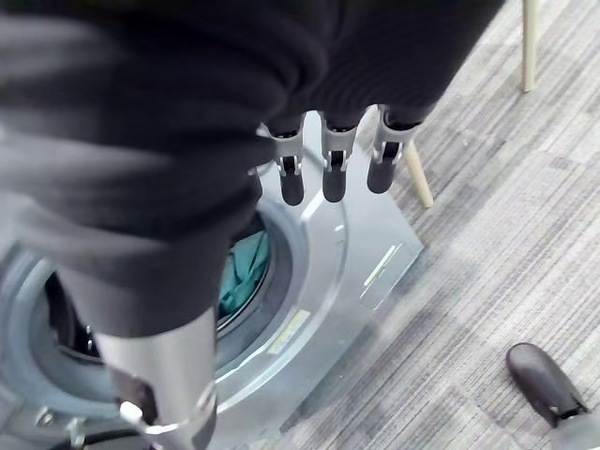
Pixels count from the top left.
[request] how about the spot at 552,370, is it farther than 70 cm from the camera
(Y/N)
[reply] N
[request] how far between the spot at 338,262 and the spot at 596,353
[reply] approx. 41.9 cm
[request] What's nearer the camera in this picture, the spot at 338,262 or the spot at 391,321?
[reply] the spot at 338,262
